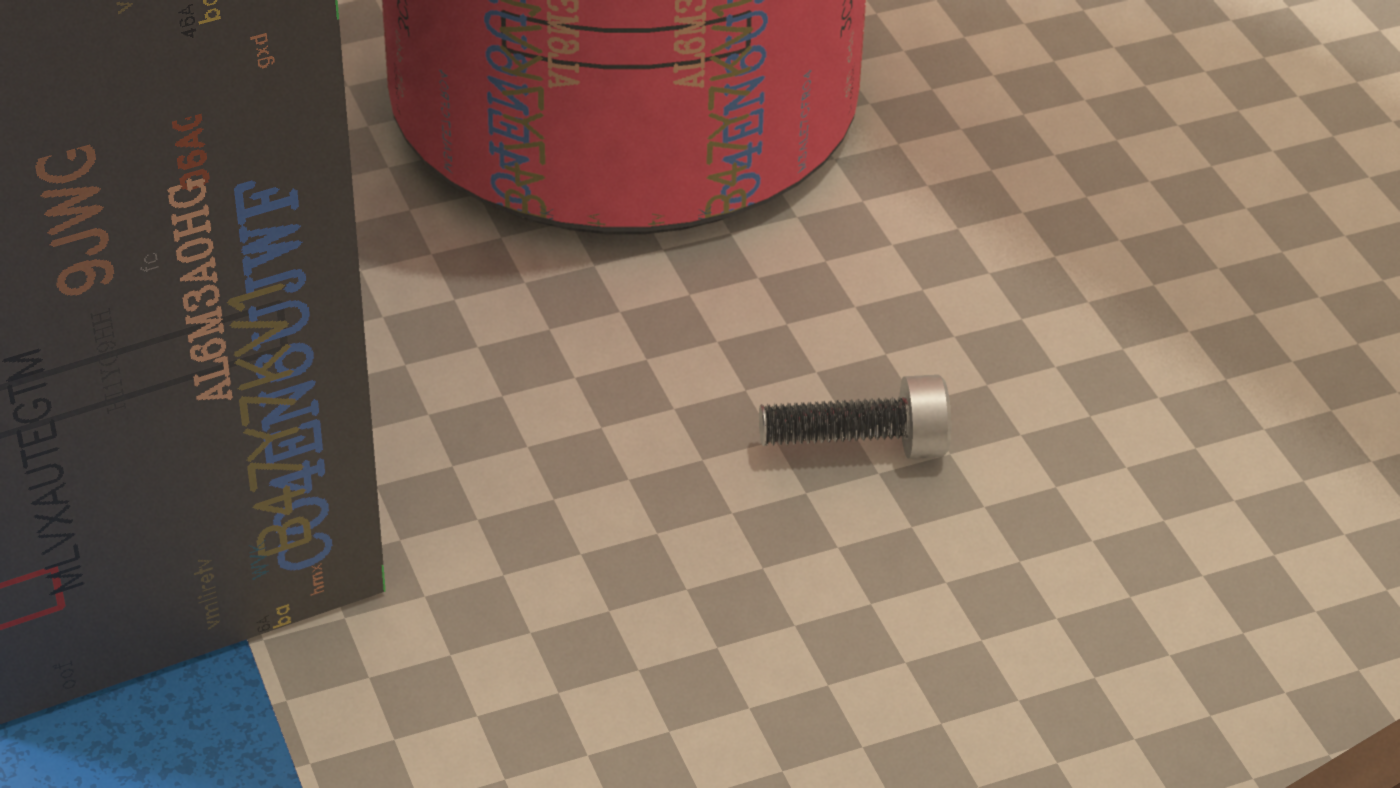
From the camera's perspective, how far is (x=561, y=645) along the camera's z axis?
370 millimetres

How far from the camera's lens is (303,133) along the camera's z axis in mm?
320

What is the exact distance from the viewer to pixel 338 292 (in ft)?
1.107

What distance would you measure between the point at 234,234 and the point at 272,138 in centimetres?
1.3

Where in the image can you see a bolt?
(869,419)

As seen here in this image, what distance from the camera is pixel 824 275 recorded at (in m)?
0.424

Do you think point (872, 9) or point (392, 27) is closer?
point (392, 27)

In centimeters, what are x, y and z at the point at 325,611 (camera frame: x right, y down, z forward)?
(-4.9, 2.8, 37.2)

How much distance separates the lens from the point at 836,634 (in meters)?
0.372

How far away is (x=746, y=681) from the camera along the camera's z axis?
0.366m

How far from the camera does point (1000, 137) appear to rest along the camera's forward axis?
0.449 meters

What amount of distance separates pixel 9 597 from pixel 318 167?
6.7 cm

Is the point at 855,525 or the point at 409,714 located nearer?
the point at 409,714

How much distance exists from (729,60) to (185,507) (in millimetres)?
108

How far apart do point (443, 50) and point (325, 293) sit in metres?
0.086

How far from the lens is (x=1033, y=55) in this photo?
1.524ft

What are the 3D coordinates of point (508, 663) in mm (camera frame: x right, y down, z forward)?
(-25, 35, 368)
